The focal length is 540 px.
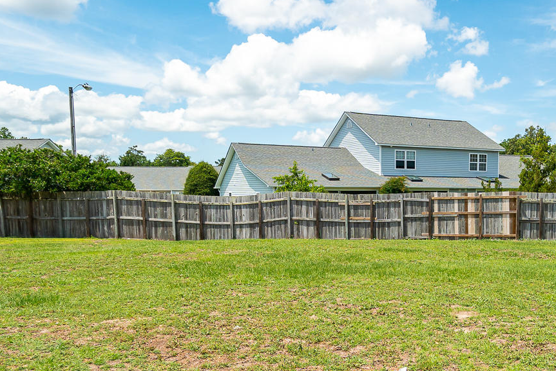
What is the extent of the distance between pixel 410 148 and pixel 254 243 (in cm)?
1960

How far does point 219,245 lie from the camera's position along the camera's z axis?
17.8 meters

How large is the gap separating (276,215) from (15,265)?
9.98 meters

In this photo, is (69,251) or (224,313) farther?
(69,251)

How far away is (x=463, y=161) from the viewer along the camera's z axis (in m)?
36.4

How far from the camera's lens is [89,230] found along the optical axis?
25189 mm

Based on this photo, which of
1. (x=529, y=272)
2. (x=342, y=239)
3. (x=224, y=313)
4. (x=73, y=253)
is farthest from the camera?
(x=342, y=239)

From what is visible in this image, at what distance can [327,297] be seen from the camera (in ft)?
27.1

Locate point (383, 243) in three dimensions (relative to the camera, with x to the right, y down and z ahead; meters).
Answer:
(3.48, 1.91, 17.39)

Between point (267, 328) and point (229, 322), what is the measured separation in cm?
62

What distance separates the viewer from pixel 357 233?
20.8m

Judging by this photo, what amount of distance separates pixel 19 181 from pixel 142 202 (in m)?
5.24

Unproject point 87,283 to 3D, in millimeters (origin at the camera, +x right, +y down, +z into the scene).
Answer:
(-3114, 1772, 10325)

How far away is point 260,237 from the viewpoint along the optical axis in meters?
22.0

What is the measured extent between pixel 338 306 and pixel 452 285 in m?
2.52

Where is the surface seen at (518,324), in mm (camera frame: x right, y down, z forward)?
(2969, 1717, 6127)

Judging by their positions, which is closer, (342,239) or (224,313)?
(224,313)

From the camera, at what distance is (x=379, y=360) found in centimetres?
516

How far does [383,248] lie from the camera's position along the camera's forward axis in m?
15.5

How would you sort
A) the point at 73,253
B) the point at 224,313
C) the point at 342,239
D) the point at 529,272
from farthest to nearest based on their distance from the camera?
the point at 342,239
the point at 73,253
the point at 529,272
the point at 224,313

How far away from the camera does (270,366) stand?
17.3 ft

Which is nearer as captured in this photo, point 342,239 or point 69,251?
point 69,251

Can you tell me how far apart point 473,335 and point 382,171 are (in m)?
29.4
